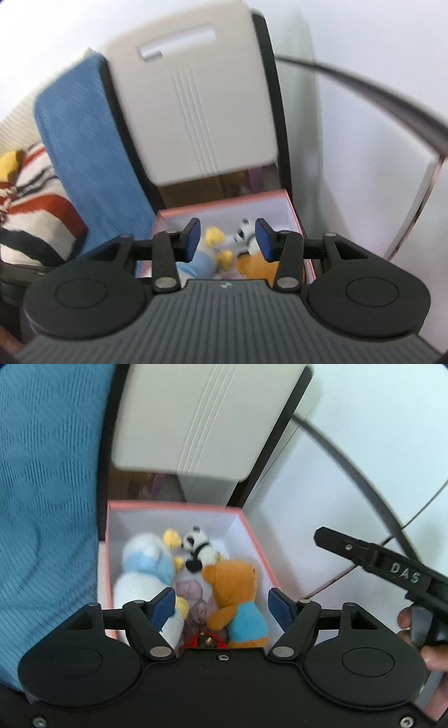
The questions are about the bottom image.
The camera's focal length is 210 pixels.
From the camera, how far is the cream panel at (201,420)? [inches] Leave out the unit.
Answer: 11.8
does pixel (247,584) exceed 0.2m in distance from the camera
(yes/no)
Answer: Yes
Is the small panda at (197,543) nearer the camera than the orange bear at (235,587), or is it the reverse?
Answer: orange bear
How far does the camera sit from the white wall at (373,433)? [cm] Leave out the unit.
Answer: 26.7
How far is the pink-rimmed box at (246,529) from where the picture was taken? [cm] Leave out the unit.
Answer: 43.9
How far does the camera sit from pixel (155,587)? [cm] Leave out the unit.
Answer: 27.4
